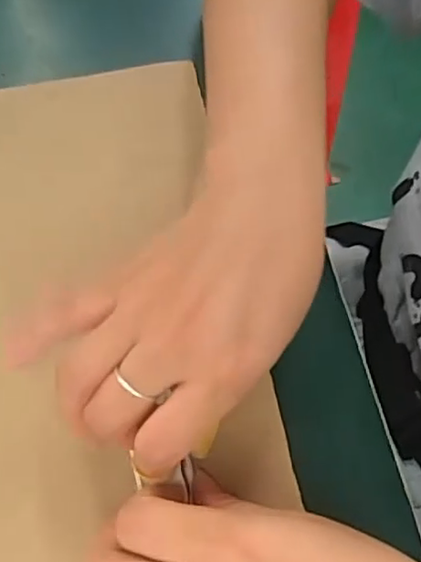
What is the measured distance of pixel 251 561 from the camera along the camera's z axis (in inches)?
6.90

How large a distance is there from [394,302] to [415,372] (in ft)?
0.141

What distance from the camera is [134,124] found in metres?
0.321

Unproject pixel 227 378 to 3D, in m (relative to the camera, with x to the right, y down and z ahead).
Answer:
(0.005, 0.035, 0.208)

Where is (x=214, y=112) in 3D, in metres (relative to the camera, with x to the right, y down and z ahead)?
(0.000, -0.087, 0.319)

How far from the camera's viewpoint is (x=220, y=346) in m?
0.207

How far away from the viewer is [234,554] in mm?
178

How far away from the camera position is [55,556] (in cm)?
23.5

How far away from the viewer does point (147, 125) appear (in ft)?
1.053

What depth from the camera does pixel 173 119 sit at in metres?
0.321

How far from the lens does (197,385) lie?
0.206 metres

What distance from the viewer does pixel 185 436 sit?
0.679 ft

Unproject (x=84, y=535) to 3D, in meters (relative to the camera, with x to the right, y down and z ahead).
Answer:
(-0.053, 0.107, 0.238)

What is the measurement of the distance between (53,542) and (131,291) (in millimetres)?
113
